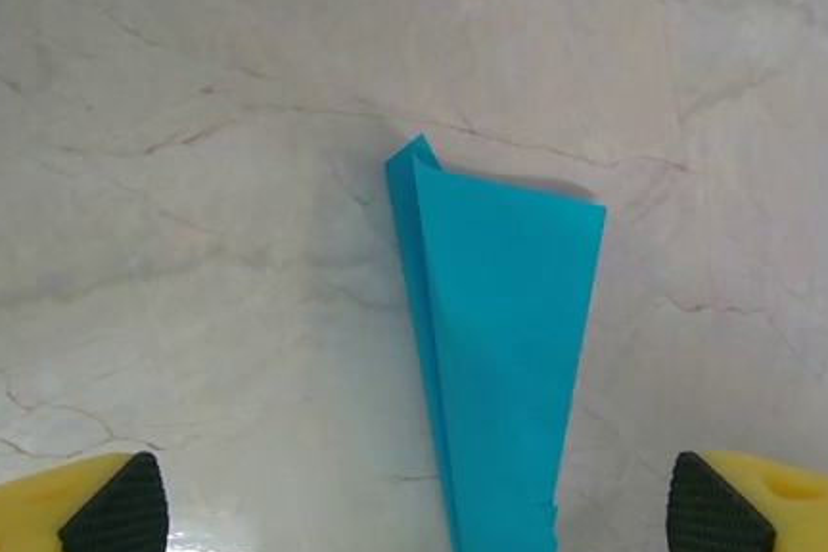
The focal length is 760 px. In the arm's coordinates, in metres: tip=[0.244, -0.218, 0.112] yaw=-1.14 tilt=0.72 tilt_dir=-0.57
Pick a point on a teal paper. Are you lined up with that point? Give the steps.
Teal paper: pixel (499, 257)
Where the gripper would land if it went straight down: (160, 334)
Error right in the image ≈ 0.096 m
Error up in the image ≈ 0.010 m
Image right, in the arm's axes = (cos(yaw), sin(yaw)) = (cos(-1.14), sin(-1.14)) = (0.418, -0.909)
Image up, in the arm's axes = (-sin(yaw), cos(yaw)) = (0.909, 0.418)
Move = error right × image right + error up × image up = 0.096 × (0.418, -0.909) + 0.010 × (0.909, 0.418) = (0.049, -0.083) m
Target = tip + move = (0.244, -0.218) + (0.049, -0.083) = (0.293, -0.301) m
Distance to move = √(0.049² + (-0.083)²) = 0.096 m
Lined up (within 0.02 m)? 0.096 ≥ 0.02, so no
